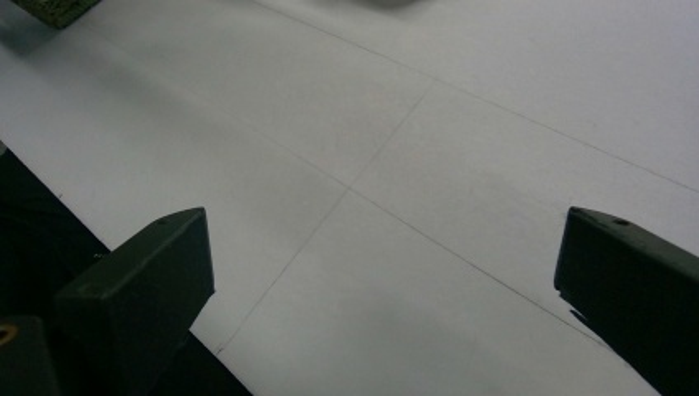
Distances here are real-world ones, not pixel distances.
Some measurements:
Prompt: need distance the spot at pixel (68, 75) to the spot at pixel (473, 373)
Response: Roughly 13.7 inches.

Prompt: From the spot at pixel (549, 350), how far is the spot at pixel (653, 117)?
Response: roughly 5.6 inches

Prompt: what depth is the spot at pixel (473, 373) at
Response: 6.1 inches.

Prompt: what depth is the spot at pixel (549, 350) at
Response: Estimated at 6.1 inches.

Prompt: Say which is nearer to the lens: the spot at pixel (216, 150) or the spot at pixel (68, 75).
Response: The closer one is the spot at pixel (216, 150).

